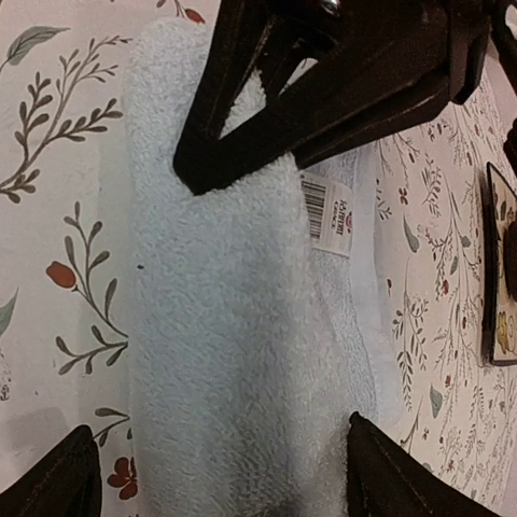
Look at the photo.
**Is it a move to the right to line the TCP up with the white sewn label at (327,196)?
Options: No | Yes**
Yes

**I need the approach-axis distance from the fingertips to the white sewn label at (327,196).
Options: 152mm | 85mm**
85mm

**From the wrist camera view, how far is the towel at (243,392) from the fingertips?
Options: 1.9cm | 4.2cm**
1.9cm

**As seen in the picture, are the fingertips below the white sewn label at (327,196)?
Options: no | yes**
yes

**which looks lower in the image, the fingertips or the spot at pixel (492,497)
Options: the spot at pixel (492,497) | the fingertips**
the spot at pixel (492,497)

